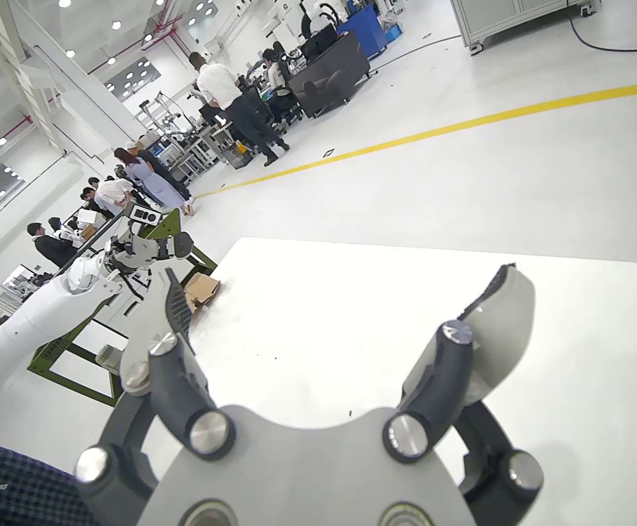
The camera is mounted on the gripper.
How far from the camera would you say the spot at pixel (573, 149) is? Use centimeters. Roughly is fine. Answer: 104
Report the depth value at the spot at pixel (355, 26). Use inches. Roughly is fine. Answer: 122
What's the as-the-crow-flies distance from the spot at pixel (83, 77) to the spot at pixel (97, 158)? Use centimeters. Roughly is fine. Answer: 155
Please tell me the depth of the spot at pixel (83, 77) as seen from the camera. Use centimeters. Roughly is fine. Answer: 329
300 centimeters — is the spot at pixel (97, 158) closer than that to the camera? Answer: no
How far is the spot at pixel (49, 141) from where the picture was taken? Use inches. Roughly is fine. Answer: 160
